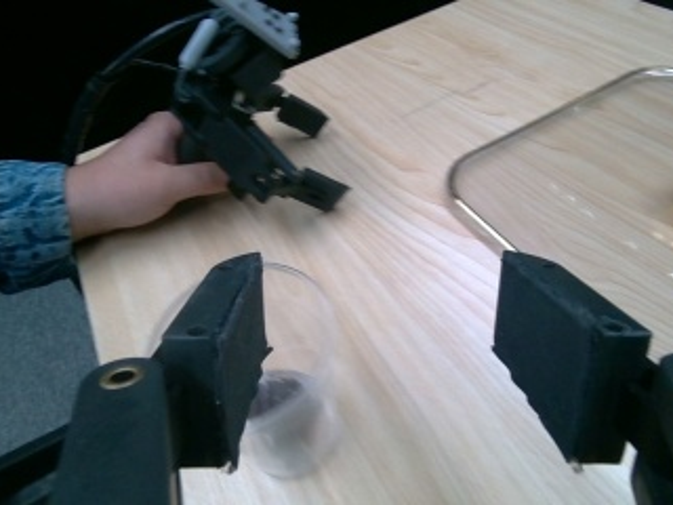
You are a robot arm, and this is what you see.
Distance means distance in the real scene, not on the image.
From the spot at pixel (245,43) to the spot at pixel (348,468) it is 10 in.
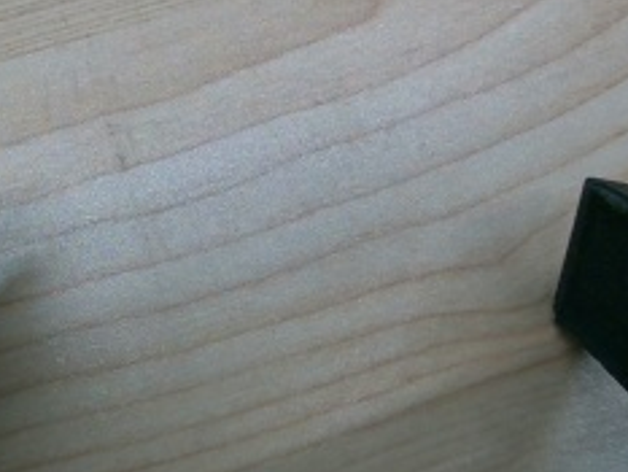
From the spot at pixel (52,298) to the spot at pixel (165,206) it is 1 in.
